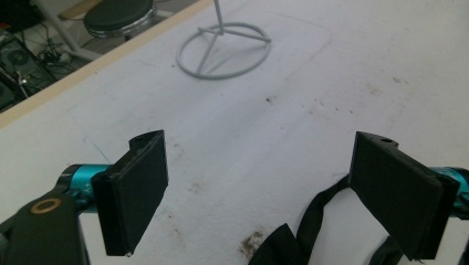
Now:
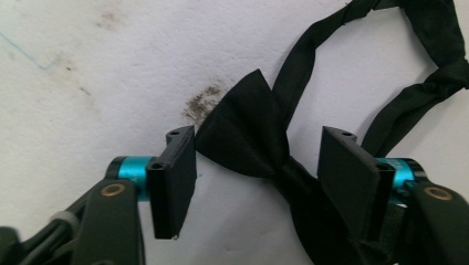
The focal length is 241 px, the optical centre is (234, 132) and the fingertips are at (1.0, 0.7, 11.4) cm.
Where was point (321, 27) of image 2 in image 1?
[324, 194]
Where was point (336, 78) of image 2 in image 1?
[340, 228]
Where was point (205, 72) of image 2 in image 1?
[252, 221]
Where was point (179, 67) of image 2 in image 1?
[236, 218]
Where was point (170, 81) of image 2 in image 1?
[231, 227]
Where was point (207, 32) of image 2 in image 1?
[253, 195]
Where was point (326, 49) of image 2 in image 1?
[330, 207]
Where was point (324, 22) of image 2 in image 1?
[326, 192]
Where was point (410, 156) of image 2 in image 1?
out of view
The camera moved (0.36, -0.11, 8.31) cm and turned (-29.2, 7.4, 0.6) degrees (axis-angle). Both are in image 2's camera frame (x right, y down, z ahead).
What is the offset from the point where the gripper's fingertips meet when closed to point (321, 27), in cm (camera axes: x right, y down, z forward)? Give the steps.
Same point in image 1: (324, 194)
Lens distortion: small
Corrected for the turn = (324, 194) rotated by (29.2, -7.4, -0.6) degrees = (290, 68)
Parallax in y = 68 − 27 = 41 px
Pixels from centre = 68 − 132 = -64 px
Depth = (focal length × move down − pixels from centre × move ahead) ÷ parallax = (241 × (-0.11) − (-64) × 8.31) ÷ 41 = (-26.51 − (-531.84)) ÷ 41 = 505.33 ÷ 41 = 12.3 cm
Right of the camera = (x − centre x) × depth ÷ focal length = (321 − 234) × 12.3 ÷ 241 = 4.4 cm
Down from the camera = (y − centre y) × depth ÷ focal length = (27 − 132) × 12.3 ÷ 241 = -5.4 cm
Offset = (right, down, depth) − fingertips = (4.4, -5.4, 12.3) − (1.0, 0.7, 11.4) = (3.4, -6.1, 0.9) cm
Is that point where the fingertips would close? no
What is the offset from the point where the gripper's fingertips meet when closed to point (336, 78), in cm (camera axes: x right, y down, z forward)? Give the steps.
Same point in image 1: (340, 228)
Lens distortion: small
Corrected for the turn = (340, 228) rotated by (29.2, -7.4, -0.6) degrees = (299, 98)
Parallax in x = 299 − 336 = -37 px
Pixels from centre = 299 − 234 = 65 px
Depth = (focal length × move right − pixels from centre × move ahead) ÷ parallax = (241 × 0.36 − 65 × 8.31) ÷ (-37) = (86.76 − 540.15) ÷ (-37) = -453.39 ÷ (-37) = 12.3 cm
Right of the camera = (x − centre x) × depth ÷ focal length = (336 − 234) × 12.3 ÷ 241 = 5.2 cm
Down from the camera = (y − centre y) × depth ÷ focal length = (78 − 132) × 12.3 ÷ 241 = -2.8 cm
Offset = (right, down, depth) − fingertips = (5.2, -2.8, 12.3) − (1.0, 0.7, 11.4) = (4.2, -3.5, 0.9) cm
Is that point where the fingertips would close? no
